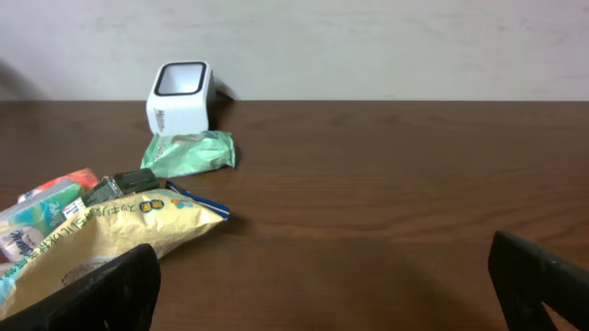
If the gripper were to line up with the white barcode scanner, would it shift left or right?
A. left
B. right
A
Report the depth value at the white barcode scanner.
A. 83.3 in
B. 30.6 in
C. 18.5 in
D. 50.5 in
C
